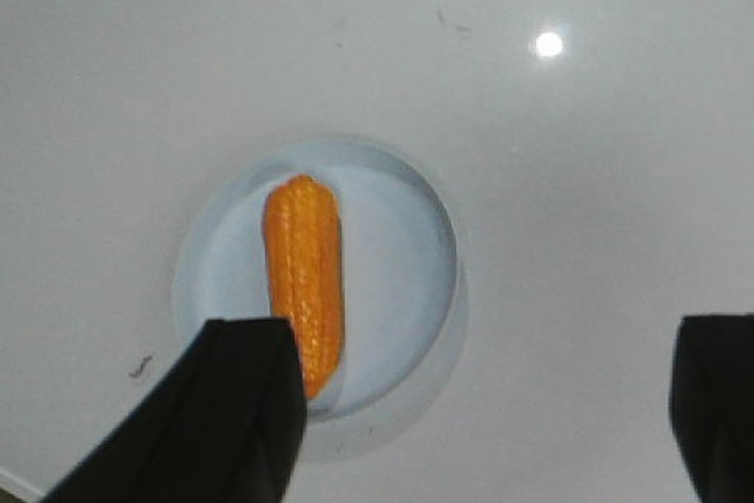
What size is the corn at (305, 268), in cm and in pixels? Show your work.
True size ≈ 13.0 cm
Opposite edges: (295, 178), (319, 392)
Apparent size = √((319 - 295)² + (392 - 178)²) = 215 px
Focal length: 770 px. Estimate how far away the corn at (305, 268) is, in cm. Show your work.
Distance = focal length · true size / apparent size = 770 · 13.0 / 215 = 46.6 cm
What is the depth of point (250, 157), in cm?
54.1
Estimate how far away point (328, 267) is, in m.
0.468
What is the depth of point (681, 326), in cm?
10.9
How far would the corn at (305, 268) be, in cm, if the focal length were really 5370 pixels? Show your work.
Distance = focal length · true size / apparent size = 5370 · 13.0 / 215 = 324.7 cm
